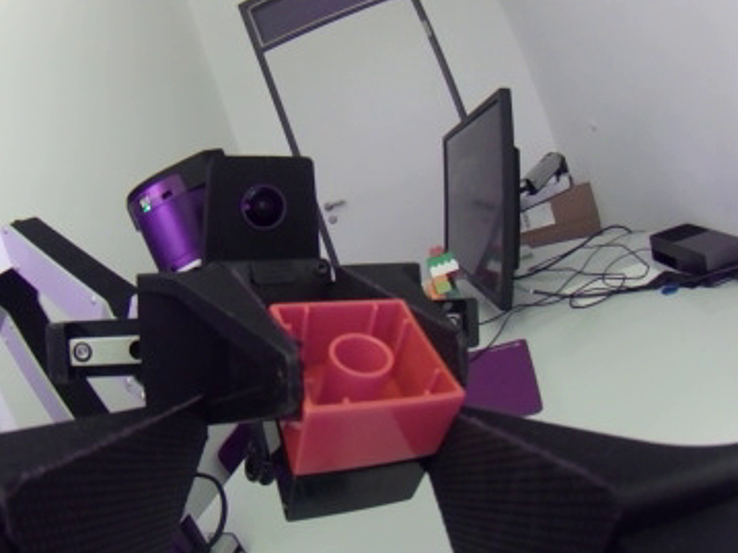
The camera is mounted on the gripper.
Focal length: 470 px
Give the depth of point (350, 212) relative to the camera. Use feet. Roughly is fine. 9 feet
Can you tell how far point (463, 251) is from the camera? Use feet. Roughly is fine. 4 feet
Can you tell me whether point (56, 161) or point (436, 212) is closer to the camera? point (56, 161)
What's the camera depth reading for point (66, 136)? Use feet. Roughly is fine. 5 feet
